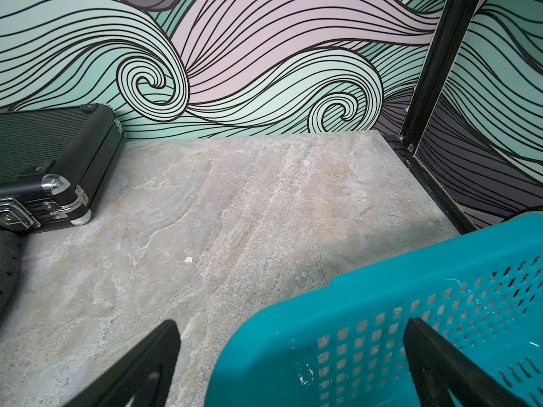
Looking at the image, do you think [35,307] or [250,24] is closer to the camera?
[35,307]

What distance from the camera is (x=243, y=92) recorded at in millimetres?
399

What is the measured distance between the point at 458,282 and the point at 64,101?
563 mm

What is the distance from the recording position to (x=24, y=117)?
373mm

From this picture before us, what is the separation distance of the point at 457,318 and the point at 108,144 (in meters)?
0.458

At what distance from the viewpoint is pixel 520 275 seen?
139mm

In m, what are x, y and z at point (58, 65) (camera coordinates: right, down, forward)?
(-0.327, -0.197, 0.367)

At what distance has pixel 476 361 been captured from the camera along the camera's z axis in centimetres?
17.3

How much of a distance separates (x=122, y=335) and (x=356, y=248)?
0.235 metres

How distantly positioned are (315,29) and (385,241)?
0.308 meters

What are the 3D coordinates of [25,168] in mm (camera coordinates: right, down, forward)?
(-275, -37, 271)

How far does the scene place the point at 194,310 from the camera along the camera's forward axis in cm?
20.8

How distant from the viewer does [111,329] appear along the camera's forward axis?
7.83 inches

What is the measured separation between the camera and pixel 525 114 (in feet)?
0.842

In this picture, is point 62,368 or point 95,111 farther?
point 95,111

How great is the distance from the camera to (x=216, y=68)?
14.84 inches

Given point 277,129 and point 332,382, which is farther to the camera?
point 277,129

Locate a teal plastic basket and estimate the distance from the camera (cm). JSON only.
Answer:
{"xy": [361, 298], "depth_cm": 11.0}
